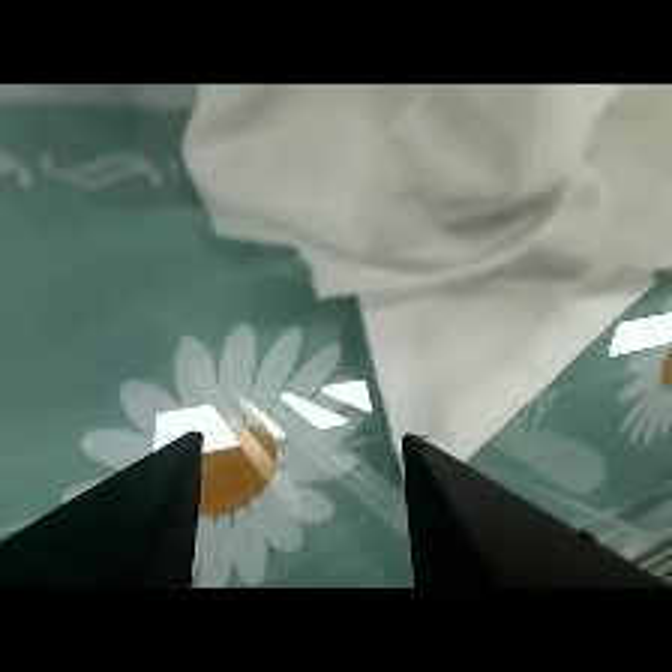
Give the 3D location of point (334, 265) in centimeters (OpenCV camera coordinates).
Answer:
(0.7, -2.9, 25.3)

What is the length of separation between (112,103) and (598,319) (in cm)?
26.9

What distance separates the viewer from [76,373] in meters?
0.210

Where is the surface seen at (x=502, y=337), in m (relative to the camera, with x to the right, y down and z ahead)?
(0.085, -0.005, 0.326)

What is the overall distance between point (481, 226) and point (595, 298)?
10.2 cm

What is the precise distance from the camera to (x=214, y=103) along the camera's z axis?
0.209 metres

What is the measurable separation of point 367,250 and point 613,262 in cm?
16.2

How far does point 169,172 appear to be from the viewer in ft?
0.679

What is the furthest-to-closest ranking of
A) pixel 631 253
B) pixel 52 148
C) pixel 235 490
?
pixel 631 253 > pixel 235 490 > pixel 52 148

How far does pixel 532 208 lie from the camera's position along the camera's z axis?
30.6 centimetres

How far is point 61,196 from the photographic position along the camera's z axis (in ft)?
0.629

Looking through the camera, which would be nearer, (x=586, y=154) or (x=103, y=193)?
(x=103, y=193)

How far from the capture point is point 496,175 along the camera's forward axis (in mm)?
286

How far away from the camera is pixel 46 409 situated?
20.9cm

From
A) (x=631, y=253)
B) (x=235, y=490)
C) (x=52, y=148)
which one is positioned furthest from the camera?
(x=631, y=253)

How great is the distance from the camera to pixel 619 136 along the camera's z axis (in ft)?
1.064

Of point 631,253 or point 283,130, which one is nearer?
point 283,130

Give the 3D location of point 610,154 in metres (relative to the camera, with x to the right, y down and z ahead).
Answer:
(0.134, -0.087, 0.325)

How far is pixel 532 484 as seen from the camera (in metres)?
0.393

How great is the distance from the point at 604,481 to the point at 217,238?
12.88 inches

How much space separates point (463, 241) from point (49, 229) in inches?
6.38

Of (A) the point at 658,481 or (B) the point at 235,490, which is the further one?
(A) the point at 658,481

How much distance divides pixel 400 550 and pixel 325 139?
0.200 m
